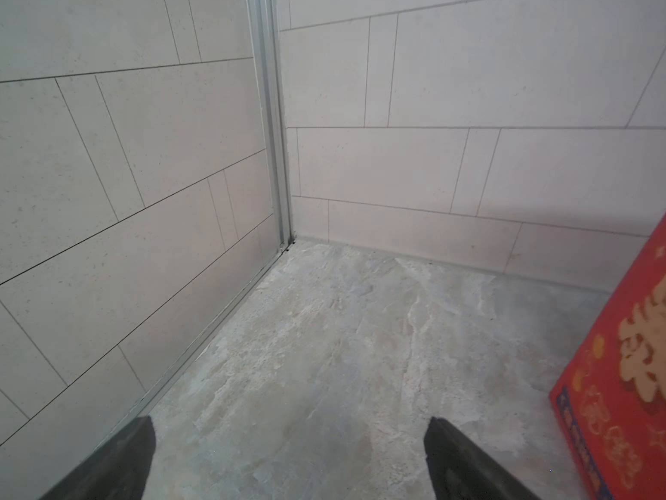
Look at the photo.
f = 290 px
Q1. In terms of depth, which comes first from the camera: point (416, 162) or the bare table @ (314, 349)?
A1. bare table @ (314, 349)

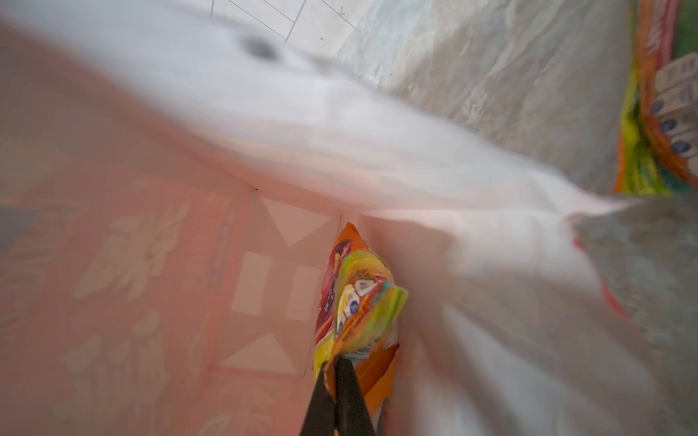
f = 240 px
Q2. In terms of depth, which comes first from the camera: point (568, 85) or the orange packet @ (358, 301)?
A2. orange packet @ (358, 301)

